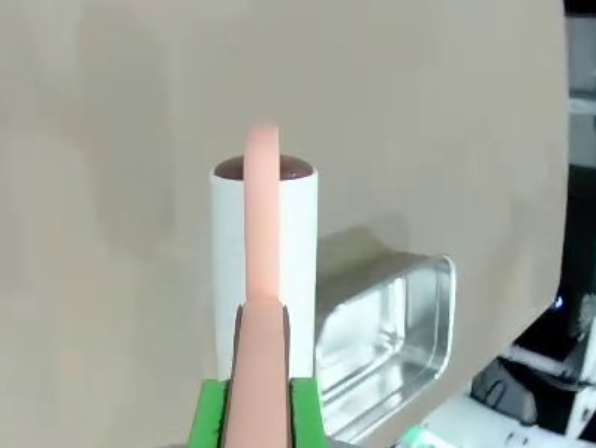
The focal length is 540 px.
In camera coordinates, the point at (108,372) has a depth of 312 millimetres.
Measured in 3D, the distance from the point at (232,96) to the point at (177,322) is 153 millimetres.
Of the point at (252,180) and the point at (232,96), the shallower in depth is the point at (252,180).
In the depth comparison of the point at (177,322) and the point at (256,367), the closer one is the point at (256,367).
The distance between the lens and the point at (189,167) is 335 millimetres.
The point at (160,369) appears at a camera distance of 339 millimetres.
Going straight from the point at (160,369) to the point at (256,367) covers 219 millimetres.
